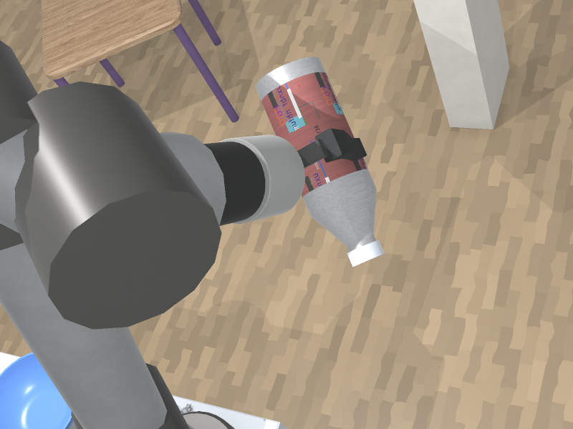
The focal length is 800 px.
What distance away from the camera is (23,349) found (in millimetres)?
2366

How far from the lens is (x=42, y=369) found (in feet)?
3.568

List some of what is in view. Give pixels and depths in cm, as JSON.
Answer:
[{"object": "bottle", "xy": [332, 184], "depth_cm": 67.7}]

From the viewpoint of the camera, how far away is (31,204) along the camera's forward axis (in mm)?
440

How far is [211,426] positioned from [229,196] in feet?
1.571

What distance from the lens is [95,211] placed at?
40.9 centimetres

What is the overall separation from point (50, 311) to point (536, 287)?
154.5cm

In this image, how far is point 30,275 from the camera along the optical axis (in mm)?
561

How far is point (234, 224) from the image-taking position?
2344 mm

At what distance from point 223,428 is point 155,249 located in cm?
53.6

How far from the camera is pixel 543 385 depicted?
70.78 inches

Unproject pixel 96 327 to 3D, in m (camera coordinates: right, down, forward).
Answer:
(-0.110, 0.066, 0.464)

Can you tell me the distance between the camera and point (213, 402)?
2.057m

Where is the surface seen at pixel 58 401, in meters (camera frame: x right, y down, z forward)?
(-0.305, 0.250, 1.069)

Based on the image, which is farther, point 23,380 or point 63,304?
point 23,380

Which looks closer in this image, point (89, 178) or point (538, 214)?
point (89, 178)

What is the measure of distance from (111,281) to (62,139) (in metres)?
0.084

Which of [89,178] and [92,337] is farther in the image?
[92,337]
